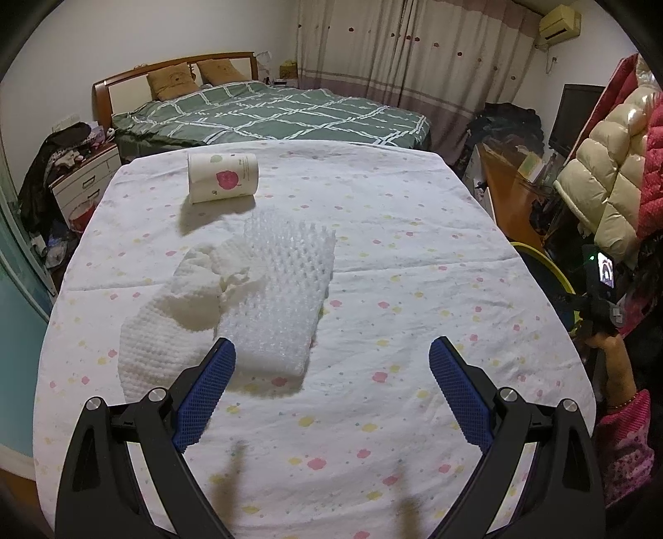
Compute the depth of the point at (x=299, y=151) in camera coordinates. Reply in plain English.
Roughly 39.7 centimeters.
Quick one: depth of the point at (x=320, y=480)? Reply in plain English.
Looks like 11.8 centimeters.
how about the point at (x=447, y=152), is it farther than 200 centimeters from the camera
Yes
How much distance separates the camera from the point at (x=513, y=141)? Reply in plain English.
I'd say 152.2 centimeters.
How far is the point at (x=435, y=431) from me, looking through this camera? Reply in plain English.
14.6 centimeters from the camera.
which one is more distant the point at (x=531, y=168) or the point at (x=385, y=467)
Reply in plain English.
It would be the point at (x=531, y=168).
